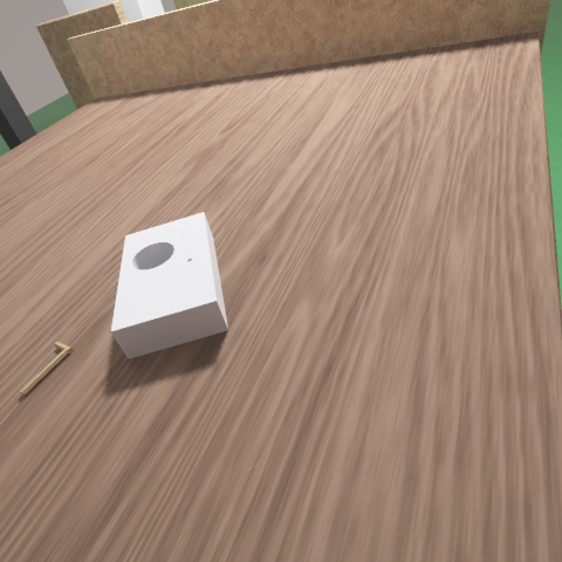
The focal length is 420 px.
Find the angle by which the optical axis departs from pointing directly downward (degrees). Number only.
50

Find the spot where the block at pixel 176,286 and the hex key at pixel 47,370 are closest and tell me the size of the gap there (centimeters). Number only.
6.2

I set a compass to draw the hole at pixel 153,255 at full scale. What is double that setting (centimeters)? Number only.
4.9

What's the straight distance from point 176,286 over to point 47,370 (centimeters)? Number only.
15.4

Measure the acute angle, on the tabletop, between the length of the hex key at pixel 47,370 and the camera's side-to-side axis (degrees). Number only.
61

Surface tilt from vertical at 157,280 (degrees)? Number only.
90

